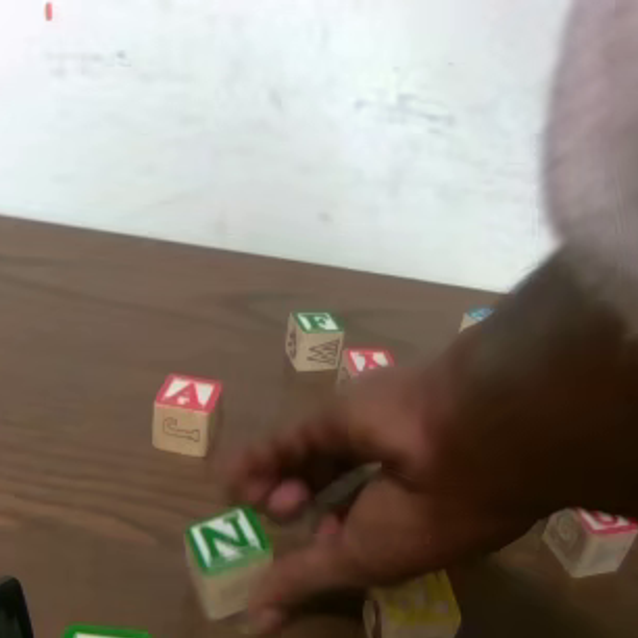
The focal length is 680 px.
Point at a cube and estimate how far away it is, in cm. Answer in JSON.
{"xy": [188, 395], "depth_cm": 35.8}
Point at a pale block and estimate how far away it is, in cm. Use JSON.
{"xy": [411, 611], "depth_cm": 26.6}
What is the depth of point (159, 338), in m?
0.459
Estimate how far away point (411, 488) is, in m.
0.202
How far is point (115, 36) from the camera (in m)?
0.524
